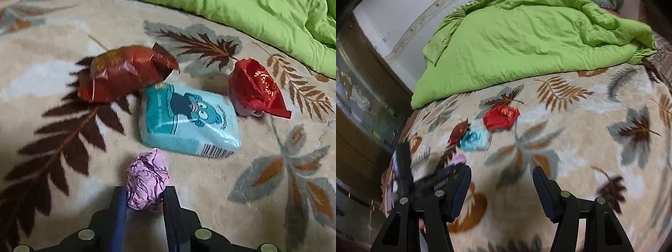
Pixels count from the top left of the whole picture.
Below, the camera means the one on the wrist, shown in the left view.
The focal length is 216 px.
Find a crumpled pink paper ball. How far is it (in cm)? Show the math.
Pixel: (147, 179)
Opposite edges: (144, 152), (149, 207)
Size in pixels = √((149 − 144)² + (207 − 152)²) = 55 px
True size ≈ 3.2 cm
Distance = focal length × true size ÷ size in pixels = 216 × 3.2 ÷ 55 = 12.6 cm
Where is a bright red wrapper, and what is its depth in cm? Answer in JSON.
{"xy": [256, 88], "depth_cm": 15.7}
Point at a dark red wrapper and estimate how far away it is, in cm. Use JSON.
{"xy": [121, 72], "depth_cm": 14.0}
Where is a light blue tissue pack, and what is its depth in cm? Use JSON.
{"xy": [188, 119], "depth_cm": 14.3}
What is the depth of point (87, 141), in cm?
14.0
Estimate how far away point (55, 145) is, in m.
0.131
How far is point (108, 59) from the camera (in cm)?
14.3
